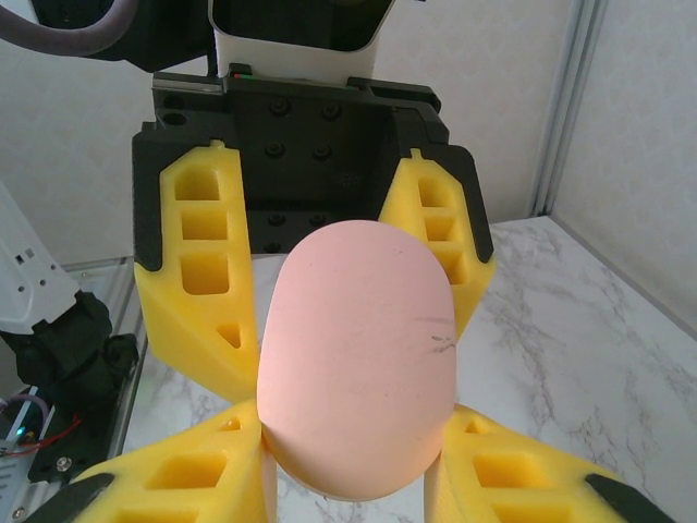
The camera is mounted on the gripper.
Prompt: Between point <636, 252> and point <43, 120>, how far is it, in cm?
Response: 90.2

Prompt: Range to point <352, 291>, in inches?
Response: 3.6

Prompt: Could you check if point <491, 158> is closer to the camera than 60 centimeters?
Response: nope

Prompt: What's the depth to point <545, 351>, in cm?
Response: 54.3

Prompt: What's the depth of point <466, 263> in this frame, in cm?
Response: 12.0

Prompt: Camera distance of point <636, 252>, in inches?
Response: 25.9

